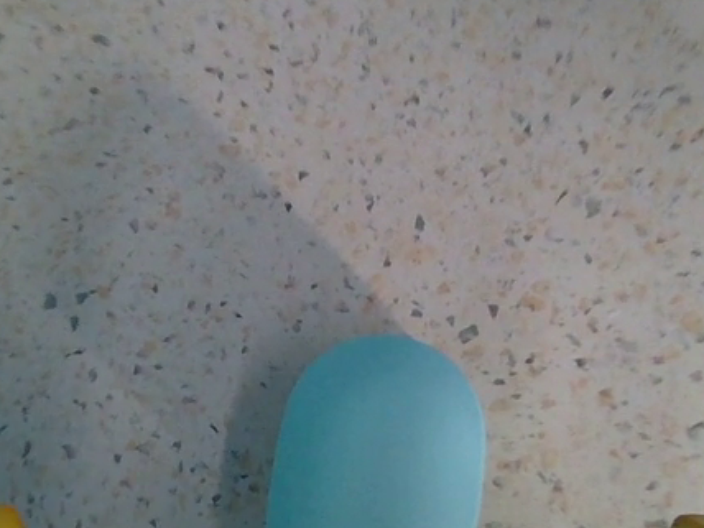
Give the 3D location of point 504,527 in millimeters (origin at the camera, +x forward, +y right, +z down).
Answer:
(137, 33, 58)

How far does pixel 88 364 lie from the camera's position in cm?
15.8

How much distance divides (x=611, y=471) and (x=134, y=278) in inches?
4.76

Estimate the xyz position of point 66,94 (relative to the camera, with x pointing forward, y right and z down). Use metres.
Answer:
(0.174, -0.077, -0.046)

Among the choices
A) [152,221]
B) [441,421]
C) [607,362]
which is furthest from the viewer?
[152,221]

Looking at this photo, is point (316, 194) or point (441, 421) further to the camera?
point (316, 194)

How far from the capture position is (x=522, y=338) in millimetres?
144

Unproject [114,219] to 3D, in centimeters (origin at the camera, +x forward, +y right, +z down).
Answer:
(16.4, -6.1, -1.1)

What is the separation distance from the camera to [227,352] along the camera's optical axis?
0.153 meters

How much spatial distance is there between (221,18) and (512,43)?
75 mm

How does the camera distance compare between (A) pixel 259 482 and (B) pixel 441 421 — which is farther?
(A) pixel 259 482

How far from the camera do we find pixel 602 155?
0.150 meters

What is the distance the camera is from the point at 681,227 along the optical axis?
144 millimetres

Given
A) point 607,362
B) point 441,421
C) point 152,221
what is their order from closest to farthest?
point 441,421
point 607,362
point 152,221

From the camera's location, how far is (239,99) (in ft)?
0.545

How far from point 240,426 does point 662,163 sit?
0.114m

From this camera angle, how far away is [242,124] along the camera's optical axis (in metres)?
0.165

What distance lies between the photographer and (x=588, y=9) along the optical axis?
0.158 m

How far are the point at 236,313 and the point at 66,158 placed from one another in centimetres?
6.4

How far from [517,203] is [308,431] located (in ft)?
0.236

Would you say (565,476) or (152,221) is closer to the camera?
(565,476)

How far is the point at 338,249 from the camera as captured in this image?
0.154m

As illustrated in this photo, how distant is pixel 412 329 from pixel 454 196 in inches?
1.30
